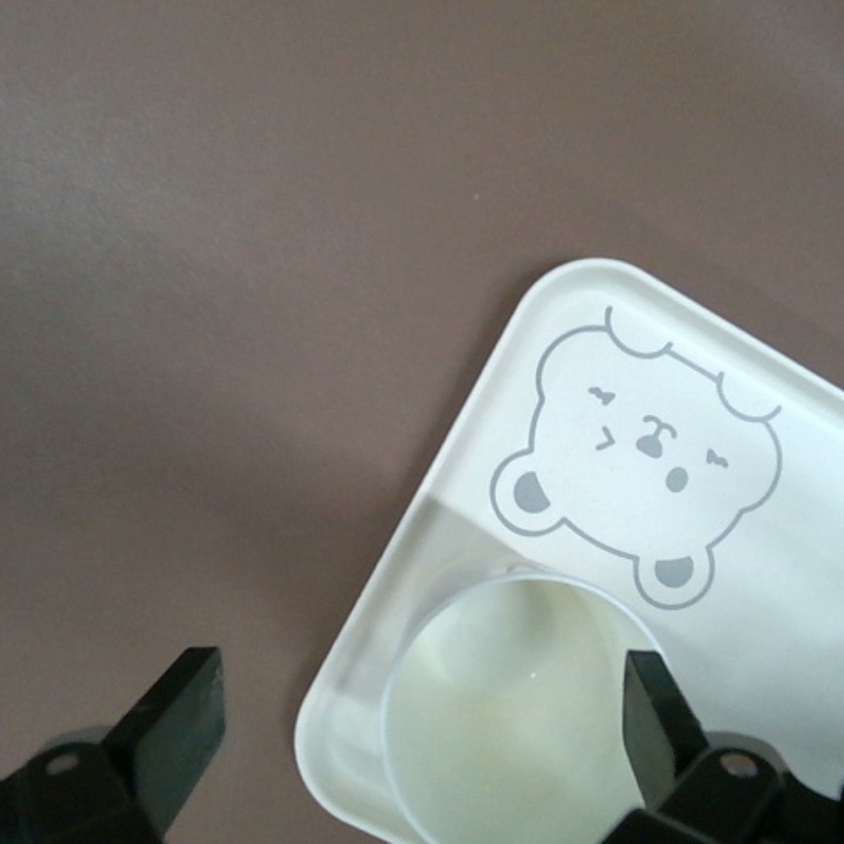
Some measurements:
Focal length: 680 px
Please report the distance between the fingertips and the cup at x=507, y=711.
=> about 8.6 cm
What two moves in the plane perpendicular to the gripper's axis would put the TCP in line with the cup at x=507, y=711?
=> right 2.5 cm, down 4.3 cm
